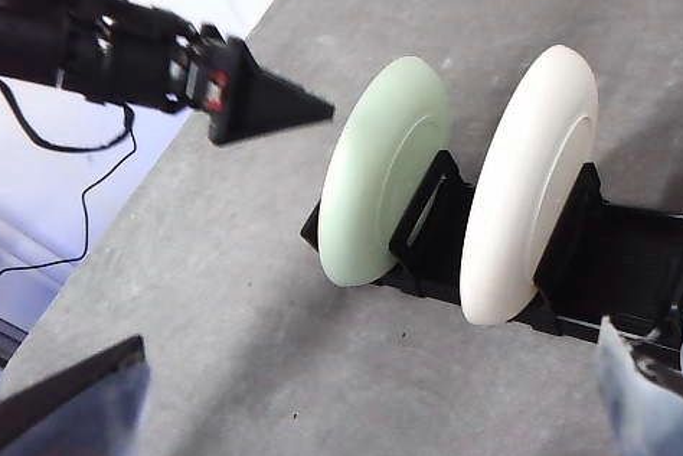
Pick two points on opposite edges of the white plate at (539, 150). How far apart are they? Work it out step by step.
Physical size ~ 18.2 cm
Edges: (471, 322), (578, 56)
Size in the image = sqrt((578 - 471)**2 + (322 - 56)**2) = 287 px
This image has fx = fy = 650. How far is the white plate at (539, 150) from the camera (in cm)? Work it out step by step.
Distance from the camera = focal length * physical size / size in the image = 650 * 18.2 / 287 = 41.2 cm
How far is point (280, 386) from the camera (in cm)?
60.5
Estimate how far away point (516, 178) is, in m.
0.369
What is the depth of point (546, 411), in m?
0.471
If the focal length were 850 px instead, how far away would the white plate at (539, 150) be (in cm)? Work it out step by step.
Distance from the camera = focal length * physical size / size in the image = 850 * 18.2 / 287 = 53.9 cm
